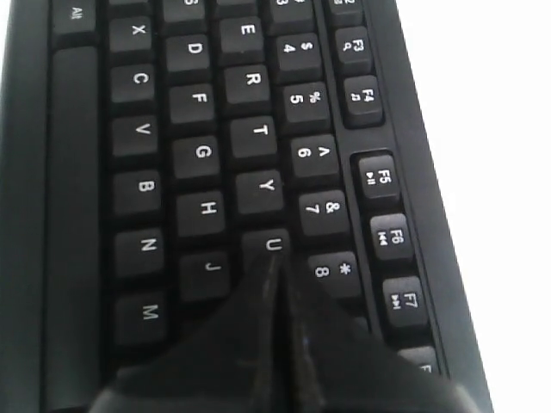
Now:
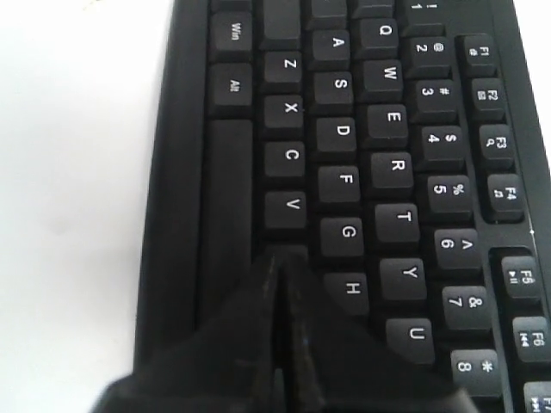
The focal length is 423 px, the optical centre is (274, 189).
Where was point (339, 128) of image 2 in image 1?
[190, 47]
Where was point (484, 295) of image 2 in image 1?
[341, 199]
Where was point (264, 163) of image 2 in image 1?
[110, 89]
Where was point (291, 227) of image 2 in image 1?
[141, 153]
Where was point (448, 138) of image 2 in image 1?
[303, 46]
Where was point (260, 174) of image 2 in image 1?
[107, 102]
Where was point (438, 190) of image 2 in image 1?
[295, 100]
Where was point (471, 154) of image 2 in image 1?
[331, 60]
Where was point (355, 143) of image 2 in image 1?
[210, 61]
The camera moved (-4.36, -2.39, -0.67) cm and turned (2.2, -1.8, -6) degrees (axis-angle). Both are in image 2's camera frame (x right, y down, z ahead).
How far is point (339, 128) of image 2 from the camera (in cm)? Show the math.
Match in image 1: (190, 47)
Lens distortion: small
Without the rotation = (190, 47) rotated by (-2.2, 1.8, 6) degrees = (219, 58)
Disparity in x = 219 - 339 = -120 px
Pixels from centre = 219 - 274 = -55 px
Depth = (focal length * move right - pixels from centre * move ahead) / disparity = (423 * (-4.36) - (-55) * (-0.67)) / (-120) = (-1844.28 - 36.85) / (-120) = -1881.13 / (-120) = 15.7 cm
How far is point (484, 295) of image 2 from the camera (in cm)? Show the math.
Match in image 1: (341, 199)
Lens distortion: small
Without the rotation = (341, 199) rotated by (-2.2, 1.8, 6) degrees = (353, 223)
Disparity in x = 353 - 484 = -131 px
Pixels from centre = 353 - 274 = 79 px
Depth = (focal length * move right - pixels from centre * move ahead) / disparity = (423 * (-4.36) - 79 * (-0.67)) / (-131) = (-1844.28 - (-52.93)) / (-131) = -1791.35 / (-131) = 13.7 cm
